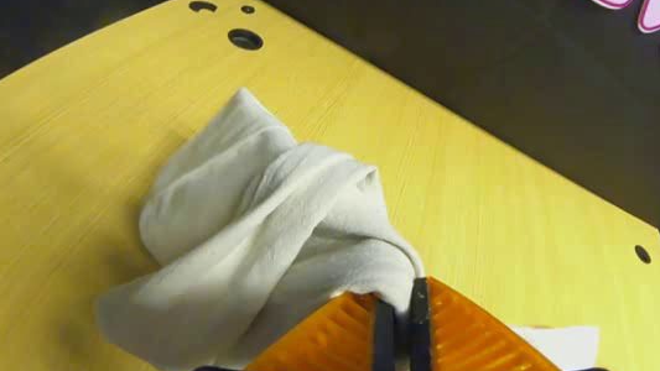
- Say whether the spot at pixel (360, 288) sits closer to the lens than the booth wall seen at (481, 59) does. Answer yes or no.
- yes
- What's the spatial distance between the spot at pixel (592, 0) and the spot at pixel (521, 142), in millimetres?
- ~310 mm
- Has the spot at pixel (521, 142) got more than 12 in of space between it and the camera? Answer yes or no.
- yes
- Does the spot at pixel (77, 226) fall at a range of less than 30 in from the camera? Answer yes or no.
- yes
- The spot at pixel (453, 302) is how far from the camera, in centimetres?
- ~11.9 cm
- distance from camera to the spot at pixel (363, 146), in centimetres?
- ~50.2 cm
